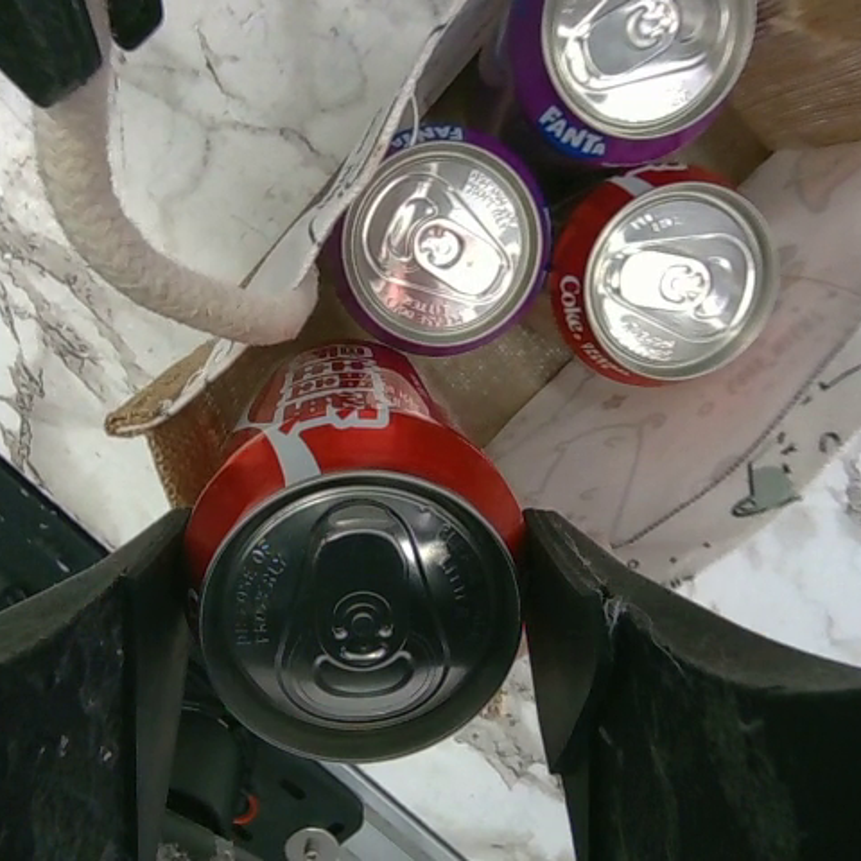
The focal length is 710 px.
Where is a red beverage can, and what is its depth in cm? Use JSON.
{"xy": [354, 533], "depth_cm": 11.2}
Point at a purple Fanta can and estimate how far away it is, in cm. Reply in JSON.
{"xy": [617, 81], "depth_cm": 18.0}
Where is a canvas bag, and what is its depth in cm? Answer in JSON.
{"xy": [673, 470], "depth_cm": 21.6}
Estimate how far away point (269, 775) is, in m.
0.37
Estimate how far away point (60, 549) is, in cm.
33.9
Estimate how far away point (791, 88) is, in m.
0.21
